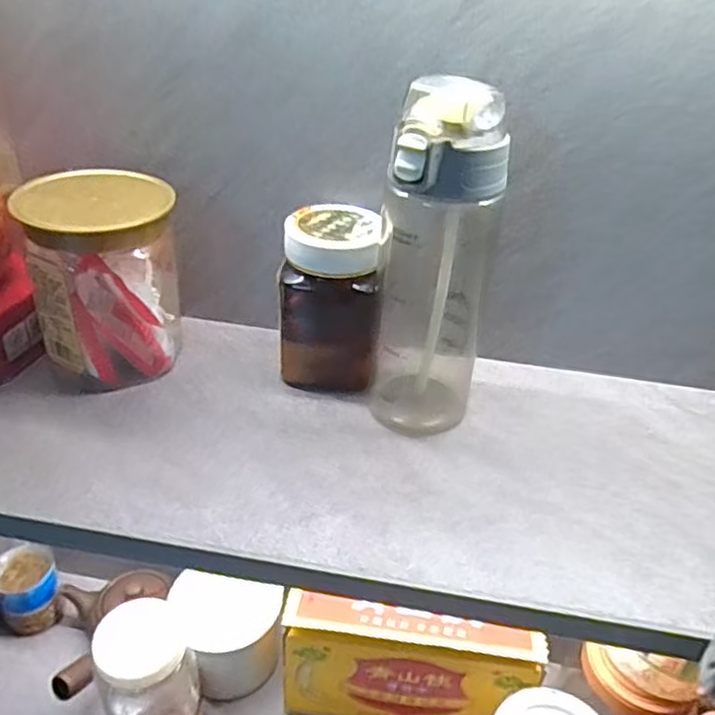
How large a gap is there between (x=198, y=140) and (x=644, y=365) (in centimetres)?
36.4

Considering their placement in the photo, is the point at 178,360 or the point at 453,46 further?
the point at 178,360

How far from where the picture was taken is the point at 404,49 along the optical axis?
41.1 cm

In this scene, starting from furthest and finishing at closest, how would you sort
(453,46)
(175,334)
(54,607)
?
(54,607) > (175,334) > (453,46)

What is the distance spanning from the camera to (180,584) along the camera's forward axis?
2.173 feet

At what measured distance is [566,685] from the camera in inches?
24.98

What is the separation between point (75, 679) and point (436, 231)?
0.521 metres

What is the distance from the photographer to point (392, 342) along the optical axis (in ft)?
1.423

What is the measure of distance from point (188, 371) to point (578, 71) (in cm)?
32.7

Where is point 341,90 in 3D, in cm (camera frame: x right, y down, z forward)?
(-1.0, -17.2, 43.5)

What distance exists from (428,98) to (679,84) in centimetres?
16.6

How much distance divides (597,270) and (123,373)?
339 mm

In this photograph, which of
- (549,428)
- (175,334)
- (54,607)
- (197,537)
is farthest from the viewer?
(54,607)

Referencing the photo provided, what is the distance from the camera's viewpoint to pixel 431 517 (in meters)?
0.388

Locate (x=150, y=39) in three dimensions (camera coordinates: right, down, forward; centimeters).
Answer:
(-13.4, -20.5, 43.7)

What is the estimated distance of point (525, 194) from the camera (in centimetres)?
45.3

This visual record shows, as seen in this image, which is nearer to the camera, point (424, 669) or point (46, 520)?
point (46, 520)

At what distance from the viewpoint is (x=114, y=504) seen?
38.3cm

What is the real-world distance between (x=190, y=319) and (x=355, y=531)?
0.796 ft

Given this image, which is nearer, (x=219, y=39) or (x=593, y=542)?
(x=593, y=542)

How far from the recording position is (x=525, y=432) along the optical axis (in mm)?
456

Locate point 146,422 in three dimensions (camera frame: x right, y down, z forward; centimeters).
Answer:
(-13.8, 4.2, 44.3)

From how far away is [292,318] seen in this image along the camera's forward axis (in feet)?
1.503
